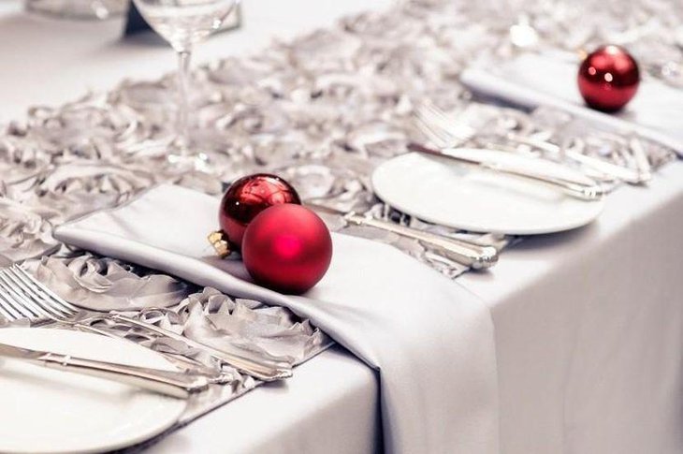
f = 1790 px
1. is the red christmas ornament ball located at (287, 248) thinner than 10 cm across
yes
2. Figure out the length of the silver fork located at (467, 132). (in centimeters)
20 cm
3. Estimate how far from the lens the red christmas ornament ball located at (287, 248) is. (in centimeters)
117 cm
4. How much length does the white dinner plate located at (483, 194) have in centimeters?
17 cm
5. How far is the silver fork located at (467, 132) from me, looking through this camera in centimeters?
153 cm
